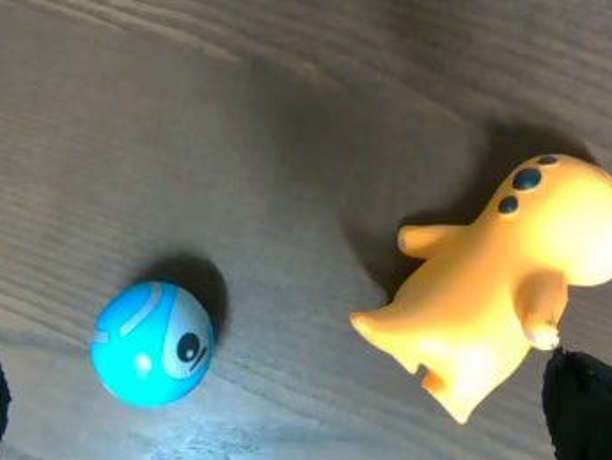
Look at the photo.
**What's the distance between the gripper's fingertips and the yellow dinosaur toy?
1. 7 inches 2. 4 inches**
1. 7 inches

**How far apart sideways are the gripper tips and the blue ball, and in what direction?
1. left: 2 inches 2. right: 2 inches**
1. left: 2 inches

**Distance the end effector must still advance to draw level with the blue ball?
1. 5 inches 2. 11 inches 3. 47 inches 4. 23 inches**
1. 5 inches

